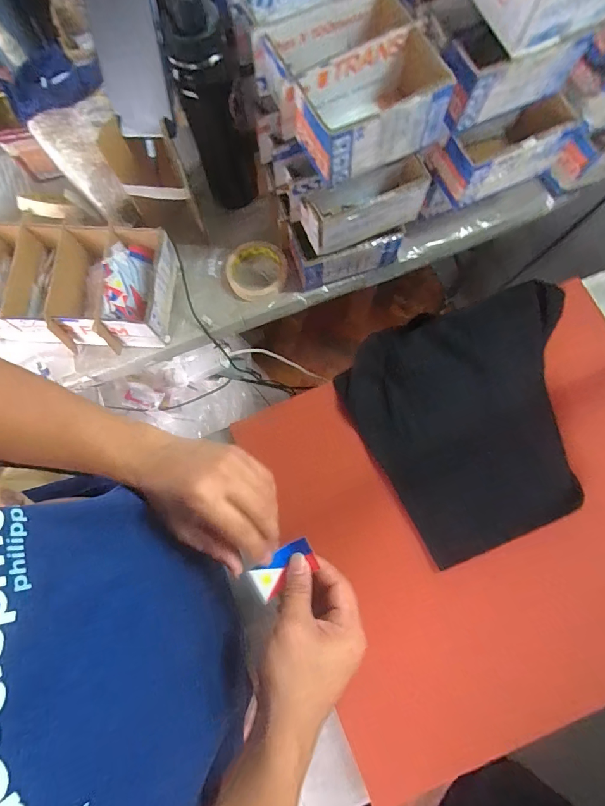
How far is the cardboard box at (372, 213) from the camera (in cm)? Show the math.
Opposite edges: (302, 229), (430, 181)
Physical size ≈ 18.1 cm
Size in pixels = √((430 − 302)² + (229 − 181)²) = 137 px
Focal length ≈ 380 px
Distance from the camera = focal length × physical size / size in pixels = 380 × 18.1 / 137 = 50.2 cm
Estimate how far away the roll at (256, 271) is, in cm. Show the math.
Opposite edges: (224, 271), (287, 271)
Physical size ≈ 9.9 cm
Size in pixels = 287 − 224 = 63 px
Distance from the camera = focal length × physical size / size in pixels = 380 × 9.9 / 63 = 59.7 cm
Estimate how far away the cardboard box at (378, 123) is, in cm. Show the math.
Opposite edges: (296, 139), (451, 73)
Physical size ≈ 19.3 cm
Size in pixels = √((451 − 296)² + (139 − 73)²) = 168 px
Distance from the camera = focal length × physical size / size in pixels = 380 × 19.3 / 168 = 43.7 cm
